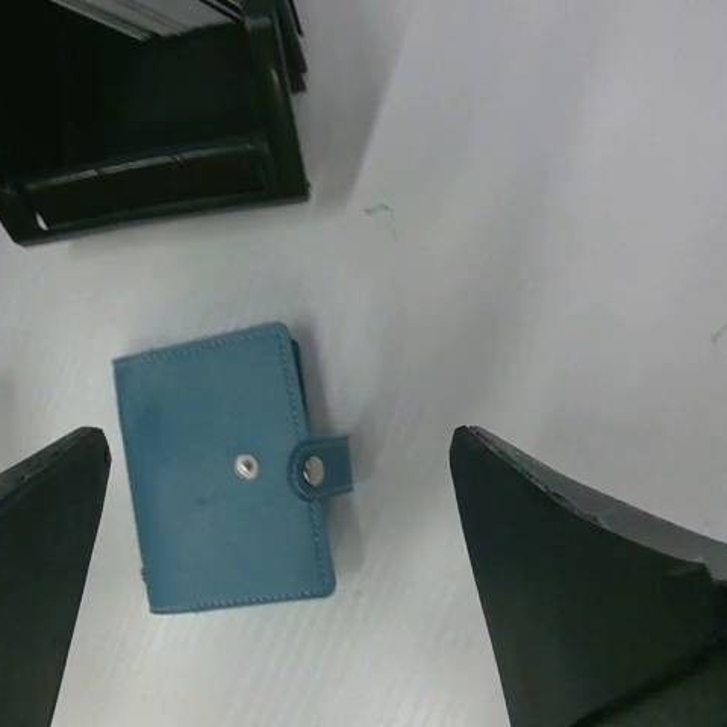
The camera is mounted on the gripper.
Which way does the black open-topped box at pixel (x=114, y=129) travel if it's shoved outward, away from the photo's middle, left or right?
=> left
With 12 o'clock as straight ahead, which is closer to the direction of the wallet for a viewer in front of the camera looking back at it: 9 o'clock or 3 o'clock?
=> 3 o'clock
